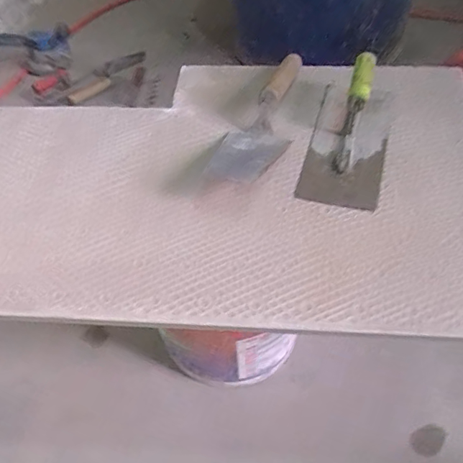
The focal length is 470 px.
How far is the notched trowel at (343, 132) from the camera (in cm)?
64.7
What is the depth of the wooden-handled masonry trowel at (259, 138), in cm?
68.5
